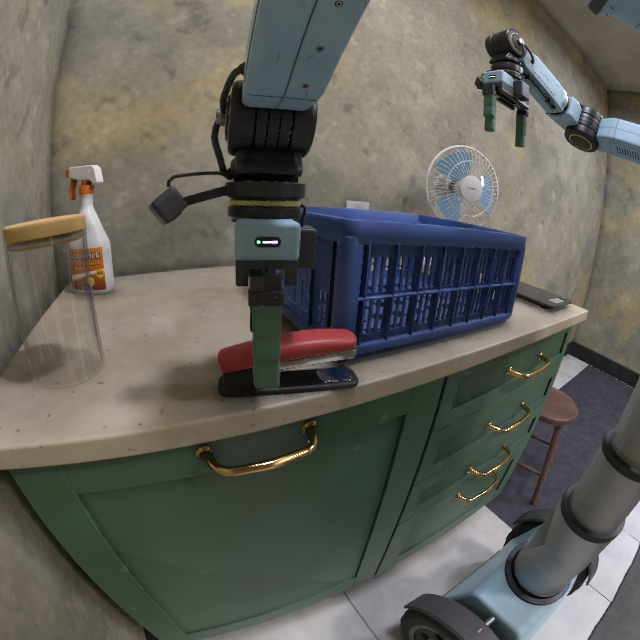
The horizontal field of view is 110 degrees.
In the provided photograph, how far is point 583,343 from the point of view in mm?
2405

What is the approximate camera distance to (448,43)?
0.879 metres

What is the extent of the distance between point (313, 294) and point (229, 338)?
5.11 inches

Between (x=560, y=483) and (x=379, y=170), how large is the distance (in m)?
1.606

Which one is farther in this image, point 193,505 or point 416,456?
point 416,456

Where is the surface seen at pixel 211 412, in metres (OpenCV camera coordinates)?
(-0.101, 0.086, 0.291)

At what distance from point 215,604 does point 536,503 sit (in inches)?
52.66

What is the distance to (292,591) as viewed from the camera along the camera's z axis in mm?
579

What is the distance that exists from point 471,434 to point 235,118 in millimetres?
710

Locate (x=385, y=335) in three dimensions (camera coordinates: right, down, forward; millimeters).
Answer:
(82, 19, 410)

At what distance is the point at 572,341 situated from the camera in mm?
2511

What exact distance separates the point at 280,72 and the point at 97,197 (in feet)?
2.302

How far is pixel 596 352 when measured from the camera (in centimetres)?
228.4

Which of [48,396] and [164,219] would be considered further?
[48,396]

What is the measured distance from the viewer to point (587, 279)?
2.251 metres

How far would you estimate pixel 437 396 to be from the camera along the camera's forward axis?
0.497 meters

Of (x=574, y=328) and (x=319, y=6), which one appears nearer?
(x=319, y=6)

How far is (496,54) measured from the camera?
1.489ft

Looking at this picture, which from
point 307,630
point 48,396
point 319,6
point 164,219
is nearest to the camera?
point 319,6

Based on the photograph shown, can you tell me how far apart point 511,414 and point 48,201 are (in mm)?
1250

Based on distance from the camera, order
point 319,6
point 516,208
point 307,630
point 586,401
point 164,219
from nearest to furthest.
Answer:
1. point 319,6
2. point 164,219
3. point 307,630
4. point 516,208
5. point 586,401

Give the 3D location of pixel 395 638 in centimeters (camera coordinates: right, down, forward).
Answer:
(22.3, 94.0, 64.0)

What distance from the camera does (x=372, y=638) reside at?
645 millimetres
